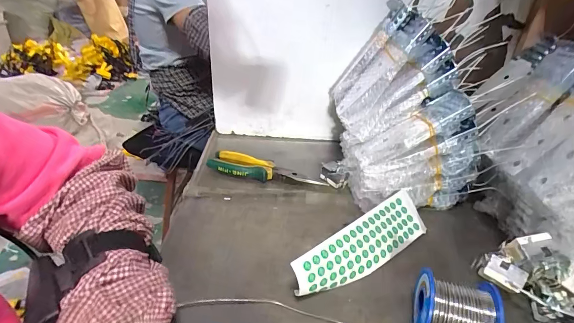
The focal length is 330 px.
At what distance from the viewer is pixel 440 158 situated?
0.449 m

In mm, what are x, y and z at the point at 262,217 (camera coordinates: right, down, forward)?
(-34, 78, 459)

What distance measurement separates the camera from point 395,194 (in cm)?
44.6

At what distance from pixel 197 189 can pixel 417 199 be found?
0.318 metres

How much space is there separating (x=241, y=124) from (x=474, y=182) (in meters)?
0.424

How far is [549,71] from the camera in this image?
41.3 centimetres

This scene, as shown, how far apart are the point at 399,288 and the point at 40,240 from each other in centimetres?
37.1

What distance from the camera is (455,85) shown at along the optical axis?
46.7 cm

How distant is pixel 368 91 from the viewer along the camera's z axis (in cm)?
47.8

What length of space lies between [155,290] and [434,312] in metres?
0.247

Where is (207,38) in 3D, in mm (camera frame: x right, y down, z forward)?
(-203, -314, 835)

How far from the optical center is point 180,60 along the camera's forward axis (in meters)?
1.025

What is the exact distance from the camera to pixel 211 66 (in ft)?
1.979

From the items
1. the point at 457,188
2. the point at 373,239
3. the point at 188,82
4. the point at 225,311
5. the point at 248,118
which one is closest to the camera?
the point at 225,311

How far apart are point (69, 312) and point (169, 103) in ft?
3.043

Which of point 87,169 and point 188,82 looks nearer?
point 87,169

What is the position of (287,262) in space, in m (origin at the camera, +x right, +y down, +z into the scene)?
(0.000, 0.119, 0.387)

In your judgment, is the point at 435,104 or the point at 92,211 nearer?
the point at 92,211

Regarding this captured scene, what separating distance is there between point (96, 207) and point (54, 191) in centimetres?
3.8

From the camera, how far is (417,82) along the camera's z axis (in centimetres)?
46.6

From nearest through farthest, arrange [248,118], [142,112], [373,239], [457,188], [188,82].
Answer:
[373,239], [457,188], [248,118], [188,82], [142,112]

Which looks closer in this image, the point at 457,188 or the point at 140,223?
the point at 140,223

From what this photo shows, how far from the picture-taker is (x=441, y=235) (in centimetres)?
44.7
